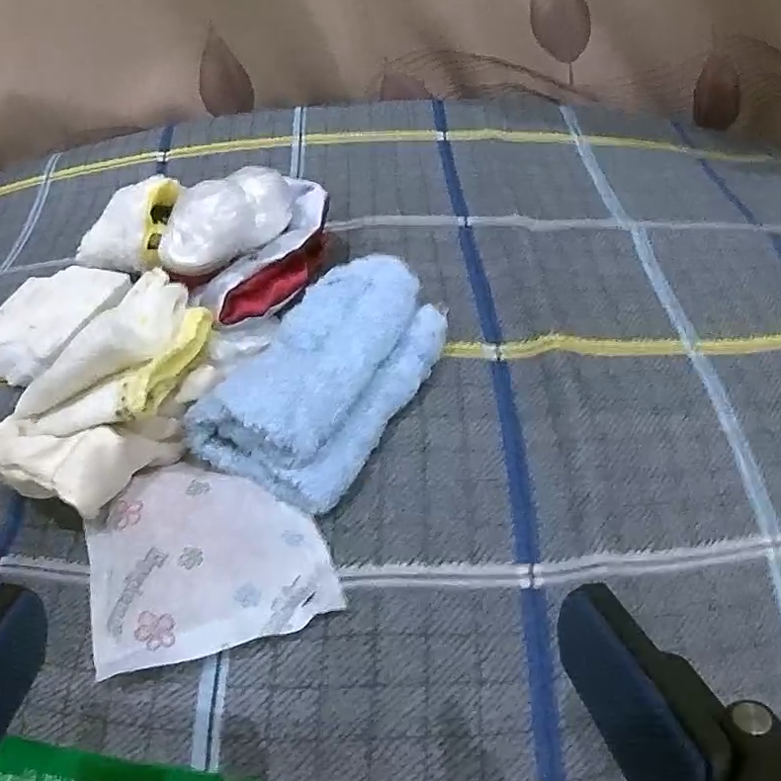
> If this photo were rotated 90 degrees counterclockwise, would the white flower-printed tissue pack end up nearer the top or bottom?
Bottom
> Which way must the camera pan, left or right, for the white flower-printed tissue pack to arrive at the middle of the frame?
Left
